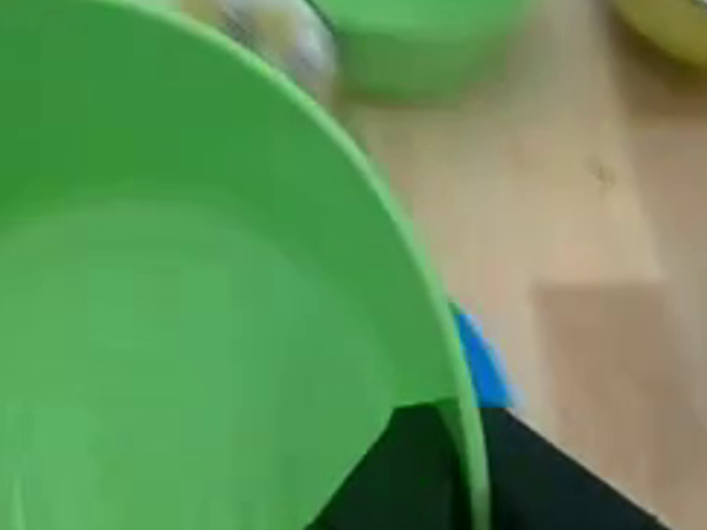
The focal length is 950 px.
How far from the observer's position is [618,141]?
1.204 ft

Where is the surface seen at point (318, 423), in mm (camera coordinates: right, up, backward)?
(-5, -22, -129)

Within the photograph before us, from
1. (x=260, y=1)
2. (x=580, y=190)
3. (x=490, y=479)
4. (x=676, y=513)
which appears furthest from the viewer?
(x=580, y=190)

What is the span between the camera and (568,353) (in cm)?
31.4

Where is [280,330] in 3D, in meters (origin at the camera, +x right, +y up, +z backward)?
(-0.010, -0.009, -0.133)

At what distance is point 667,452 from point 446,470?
0.233 metres

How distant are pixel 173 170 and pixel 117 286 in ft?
0.064

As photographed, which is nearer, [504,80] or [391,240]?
[391,240]

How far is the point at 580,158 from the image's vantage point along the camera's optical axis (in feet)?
1.183

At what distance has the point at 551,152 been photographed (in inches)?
14.22

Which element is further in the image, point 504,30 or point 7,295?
point 504,30

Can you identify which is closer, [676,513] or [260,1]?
[676,513]

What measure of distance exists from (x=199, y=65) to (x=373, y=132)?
0.242 meters

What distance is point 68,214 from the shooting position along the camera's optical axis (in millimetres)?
140

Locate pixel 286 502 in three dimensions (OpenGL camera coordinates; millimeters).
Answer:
(-9, -33, -130)

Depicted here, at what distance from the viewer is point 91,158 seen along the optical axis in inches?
5.31

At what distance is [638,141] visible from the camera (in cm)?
36.8

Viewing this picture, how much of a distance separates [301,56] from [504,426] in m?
0.230

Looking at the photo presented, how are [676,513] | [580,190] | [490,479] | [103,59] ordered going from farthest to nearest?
[580,190] > [676,513] > [103,59] > [490,479]

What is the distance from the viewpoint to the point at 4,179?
5.38 inches

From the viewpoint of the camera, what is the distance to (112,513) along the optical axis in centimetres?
13.5

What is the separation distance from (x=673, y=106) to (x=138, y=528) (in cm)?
31.0
